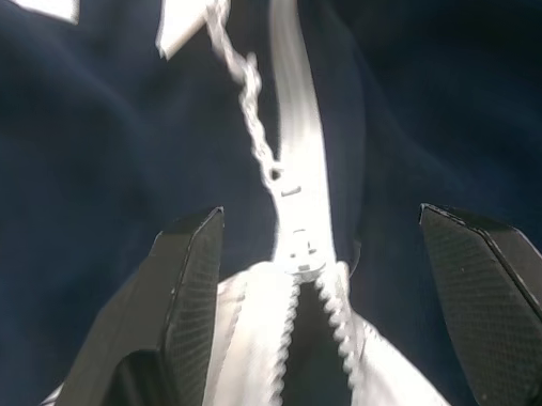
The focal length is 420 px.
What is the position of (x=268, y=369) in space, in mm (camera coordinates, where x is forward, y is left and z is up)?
(100, 1, -39)

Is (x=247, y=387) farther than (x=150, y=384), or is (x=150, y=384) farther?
(x=247, y=387)

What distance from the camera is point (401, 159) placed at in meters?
0.137

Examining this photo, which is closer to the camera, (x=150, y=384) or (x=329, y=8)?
(x=150, y=384)

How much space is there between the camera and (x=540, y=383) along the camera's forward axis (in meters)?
0.061

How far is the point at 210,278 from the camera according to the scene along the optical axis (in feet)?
0.283

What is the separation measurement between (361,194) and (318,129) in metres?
0.026

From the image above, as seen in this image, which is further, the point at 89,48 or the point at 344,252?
the point at 89,48

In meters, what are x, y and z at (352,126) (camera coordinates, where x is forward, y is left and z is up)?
(0.140, -0.027, 0.026)

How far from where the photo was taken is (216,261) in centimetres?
9.2

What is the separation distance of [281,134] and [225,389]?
0.079 metres

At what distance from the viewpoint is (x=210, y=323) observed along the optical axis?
0.083 meters

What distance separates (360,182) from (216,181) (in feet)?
0.151

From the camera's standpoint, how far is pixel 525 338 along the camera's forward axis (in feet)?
0.208

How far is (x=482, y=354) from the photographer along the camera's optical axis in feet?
0.246

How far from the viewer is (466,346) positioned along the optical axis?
81mm

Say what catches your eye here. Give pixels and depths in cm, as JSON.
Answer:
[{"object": "white zipper", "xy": [297, 177], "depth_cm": 12.9}, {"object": "slider", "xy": [296, 244], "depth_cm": 11.8}]

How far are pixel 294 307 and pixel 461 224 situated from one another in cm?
4.7
